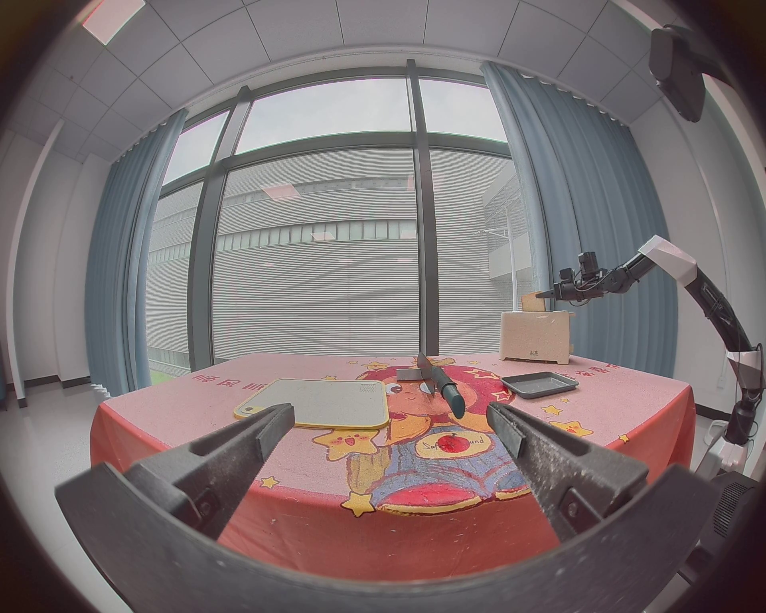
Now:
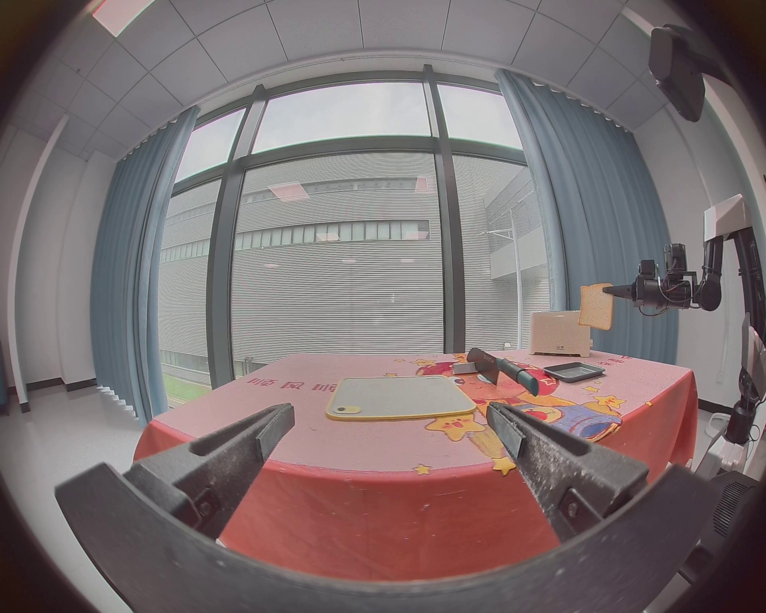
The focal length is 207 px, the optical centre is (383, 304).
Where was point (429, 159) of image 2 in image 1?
[408, 155]
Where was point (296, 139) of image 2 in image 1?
[278, 140]
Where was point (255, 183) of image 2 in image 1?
[238, 184]
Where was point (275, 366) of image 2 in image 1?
[228, 364]
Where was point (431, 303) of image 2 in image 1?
[406, 304]
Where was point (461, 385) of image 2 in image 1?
[393, 394]
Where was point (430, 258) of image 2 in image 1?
[406, 257]
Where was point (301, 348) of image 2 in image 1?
[276, 347]
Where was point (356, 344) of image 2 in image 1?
[330, 344]
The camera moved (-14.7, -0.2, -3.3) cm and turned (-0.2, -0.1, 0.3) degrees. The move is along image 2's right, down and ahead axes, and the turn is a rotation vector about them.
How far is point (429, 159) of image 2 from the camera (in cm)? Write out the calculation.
Match in image 1: (408, 155)
Lens distortion: too large to triangulate
Estimated depth ≈ 118.8 cm
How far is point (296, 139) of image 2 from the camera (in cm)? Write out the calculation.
Match in image 1: (278, 140)
Lens distortion: too large to triangulate
Estimated depth ≈ 122.8 cm
